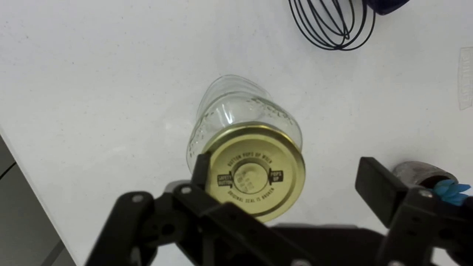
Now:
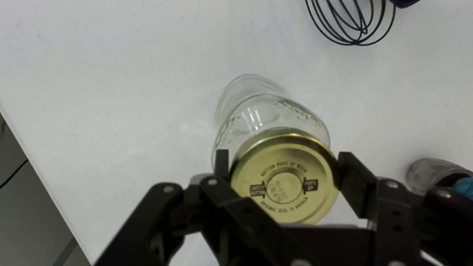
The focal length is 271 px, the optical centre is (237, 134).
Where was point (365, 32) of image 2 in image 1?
[347, 37]
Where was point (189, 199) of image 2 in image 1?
on the gripper
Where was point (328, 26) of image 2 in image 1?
[312, 30]
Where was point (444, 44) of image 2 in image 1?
[424, 50]
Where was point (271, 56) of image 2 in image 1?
[257, 59]
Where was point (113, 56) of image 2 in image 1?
[101, 58]
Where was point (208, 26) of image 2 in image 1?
[195, 29]
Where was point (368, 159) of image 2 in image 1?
[353, 162]
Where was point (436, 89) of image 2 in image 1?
[417, 94]
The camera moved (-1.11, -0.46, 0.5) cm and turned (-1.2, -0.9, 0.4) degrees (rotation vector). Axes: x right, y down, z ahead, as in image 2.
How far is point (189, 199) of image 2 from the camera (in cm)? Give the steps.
Match in image 1: it moves with the camera, so can't triangulate
Depth by eye ~ 11.5 cm
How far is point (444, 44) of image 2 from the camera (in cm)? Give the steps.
Match in image 1: (424, 50)
Lens distortion: small
With the camera's turn undone = (424, 50) rotated by (1.2, 0.9, -0.4) degrees = (431, 41)
Parallax in x = 431 - 444 = -13 px
Pixels from centre = 431 - 237 = 194 px
Depth = (focal length * move right - pixels from centre * move ahead) / parallax = (271 * (-1.11) - 194 * 0.5) / (-13) = (-300.81 - 97) / (-13) = -397.81 / (-13) = 30.6 cm
